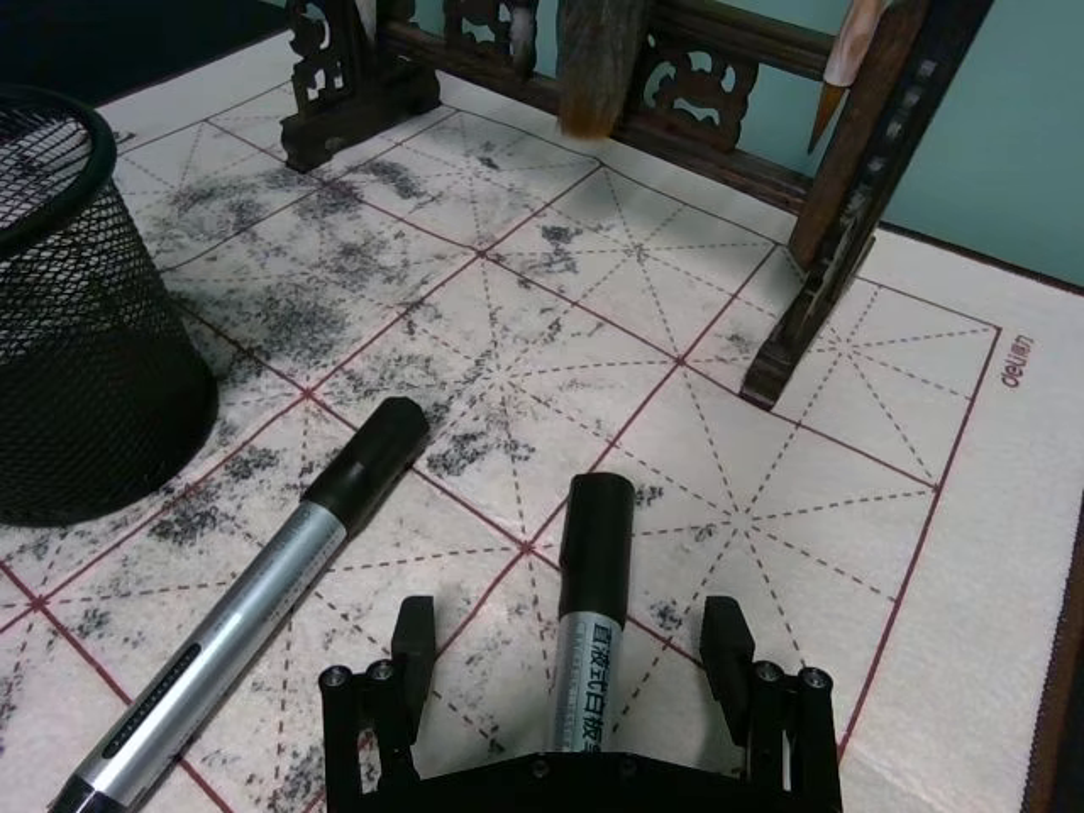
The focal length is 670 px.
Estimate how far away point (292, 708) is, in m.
0.18
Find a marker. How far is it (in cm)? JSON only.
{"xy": [126, 763], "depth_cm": 15.4}
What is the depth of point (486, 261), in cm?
29.5
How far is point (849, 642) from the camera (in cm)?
19.1
